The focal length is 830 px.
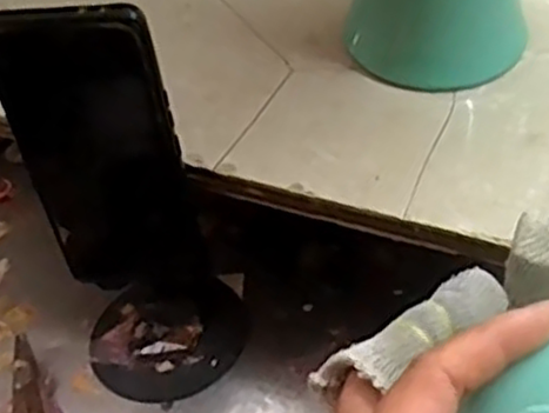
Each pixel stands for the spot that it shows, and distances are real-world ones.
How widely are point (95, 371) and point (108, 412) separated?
30 mm

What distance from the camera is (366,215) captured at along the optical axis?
392 millimetres

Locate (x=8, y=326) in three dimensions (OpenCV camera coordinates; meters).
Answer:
(-0.164, 0.074, 0.525)

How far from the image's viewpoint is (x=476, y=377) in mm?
238

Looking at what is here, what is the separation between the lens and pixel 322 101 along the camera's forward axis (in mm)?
446

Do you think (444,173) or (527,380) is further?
(444,173)

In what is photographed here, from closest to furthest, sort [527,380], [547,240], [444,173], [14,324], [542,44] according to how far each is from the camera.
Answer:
[527,380] < [547,240] < [444,173] < [542,44] < [14,324]

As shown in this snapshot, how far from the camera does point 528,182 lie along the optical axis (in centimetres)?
39.0

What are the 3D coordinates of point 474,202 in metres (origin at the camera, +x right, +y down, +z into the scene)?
(0.093, -0.002, 0.385)

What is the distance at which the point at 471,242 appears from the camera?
0.378 m

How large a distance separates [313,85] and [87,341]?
20.4 cm

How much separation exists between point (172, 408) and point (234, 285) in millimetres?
88

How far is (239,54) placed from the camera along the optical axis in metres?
0.477

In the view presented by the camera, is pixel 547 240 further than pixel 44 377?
No

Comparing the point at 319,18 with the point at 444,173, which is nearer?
the point at 444,173

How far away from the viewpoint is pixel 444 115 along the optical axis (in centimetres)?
42.7

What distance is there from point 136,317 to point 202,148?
132 mm

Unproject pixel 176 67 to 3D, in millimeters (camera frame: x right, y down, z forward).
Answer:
(-55, -78, 471)

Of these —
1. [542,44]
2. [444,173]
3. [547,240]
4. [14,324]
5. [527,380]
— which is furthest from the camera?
[14,324]

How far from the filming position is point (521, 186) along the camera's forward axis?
1.277 feet

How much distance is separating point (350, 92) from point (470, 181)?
0.298 ft

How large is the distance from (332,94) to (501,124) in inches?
3.61

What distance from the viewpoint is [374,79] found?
1.487ft
